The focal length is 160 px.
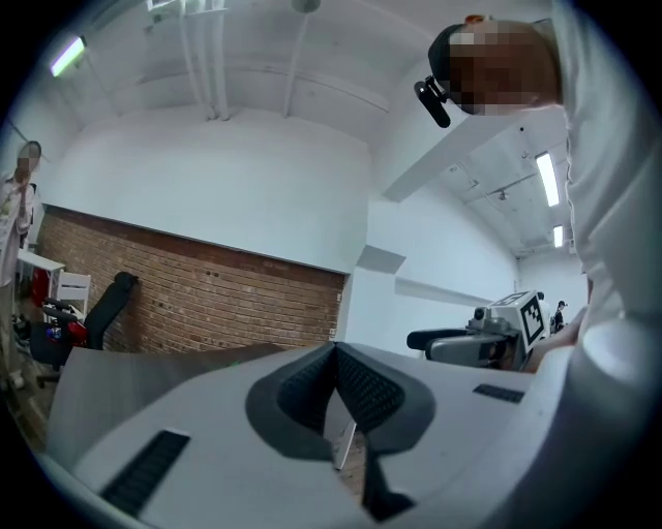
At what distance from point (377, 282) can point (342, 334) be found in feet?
1.689

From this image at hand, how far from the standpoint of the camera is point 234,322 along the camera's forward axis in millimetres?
1076

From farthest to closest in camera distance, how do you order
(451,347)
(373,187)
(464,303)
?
(464,303)
(373,187)
(451,347)

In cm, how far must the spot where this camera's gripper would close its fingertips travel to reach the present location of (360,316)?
117.2

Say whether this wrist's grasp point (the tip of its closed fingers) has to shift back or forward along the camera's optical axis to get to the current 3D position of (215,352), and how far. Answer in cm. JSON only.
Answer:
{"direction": "forward", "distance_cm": 60.1}

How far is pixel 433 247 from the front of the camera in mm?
1687

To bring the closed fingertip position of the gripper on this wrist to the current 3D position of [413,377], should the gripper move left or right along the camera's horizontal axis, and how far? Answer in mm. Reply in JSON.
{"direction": "right", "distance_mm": 28}

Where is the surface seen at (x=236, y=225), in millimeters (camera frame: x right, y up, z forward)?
(-728, 302, 1067)

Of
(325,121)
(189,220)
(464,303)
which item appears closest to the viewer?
(189,220)

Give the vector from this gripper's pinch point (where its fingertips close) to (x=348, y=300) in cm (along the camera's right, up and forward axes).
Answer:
(12.5, -23.4, 114.6)

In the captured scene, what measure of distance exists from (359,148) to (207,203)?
171.7 cm

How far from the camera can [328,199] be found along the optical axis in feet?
4.427

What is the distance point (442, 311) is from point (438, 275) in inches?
20.50

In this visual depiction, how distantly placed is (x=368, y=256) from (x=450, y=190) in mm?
2153

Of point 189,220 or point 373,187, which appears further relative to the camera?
point 373,187

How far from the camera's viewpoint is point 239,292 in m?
1.127

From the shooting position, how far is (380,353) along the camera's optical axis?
93mm

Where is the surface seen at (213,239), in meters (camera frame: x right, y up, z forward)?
(-0.882, 0.195, 0.999)

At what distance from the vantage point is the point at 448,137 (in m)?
0.630

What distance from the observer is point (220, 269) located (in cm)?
110.3

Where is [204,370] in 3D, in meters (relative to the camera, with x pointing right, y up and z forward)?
(-0.571, -0.473, 0.504)

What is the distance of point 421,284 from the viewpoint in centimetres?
157.1

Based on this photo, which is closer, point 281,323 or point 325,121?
point 281,323

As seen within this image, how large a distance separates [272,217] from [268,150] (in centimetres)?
74.5

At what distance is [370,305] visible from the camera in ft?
4.091

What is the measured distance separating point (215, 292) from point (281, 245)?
660 millimetres

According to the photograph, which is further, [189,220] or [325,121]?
[325,121]
